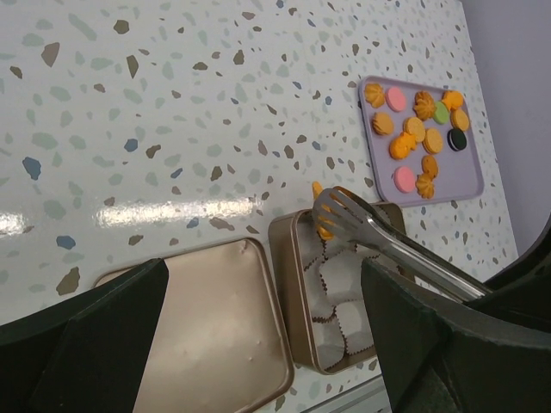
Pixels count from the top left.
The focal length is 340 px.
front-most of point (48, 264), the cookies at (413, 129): point (48, 264)
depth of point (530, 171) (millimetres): 722
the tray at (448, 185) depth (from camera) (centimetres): 62.7
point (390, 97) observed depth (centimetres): 57.0
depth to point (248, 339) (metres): 0.376
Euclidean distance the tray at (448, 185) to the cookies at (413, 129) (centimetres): 13.5
